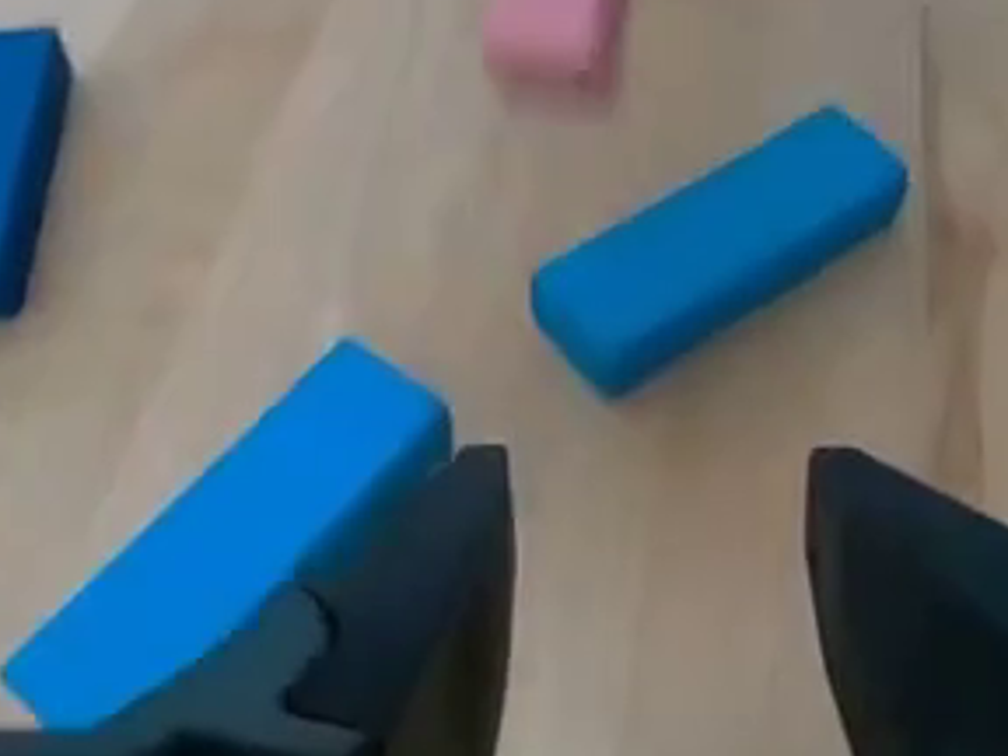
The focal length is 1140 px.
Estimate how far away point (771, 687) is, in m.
0.18
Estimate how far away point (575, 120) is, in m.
0.25
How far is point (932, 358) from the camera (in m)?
0.21
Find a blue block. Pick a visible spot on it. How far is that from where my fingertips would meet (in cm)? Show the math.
Where the fingertips would meet: pixel (652, 517), depth ≈ 11.0 cm
Blue block: pixel (743, 232), depth ≈ 21.2 cm
Ahead = object depth − fingertip depth = 21.2 − 11.0 = 10.2 cm
Right of the fingertips ≈ 2.7 cm
Down from the fingertips ≈ -3.5 cm
Distance = √(ahead² + right² + down²) = √(10.2² + 2.7² + (-3.5)²) = 11.1 cm
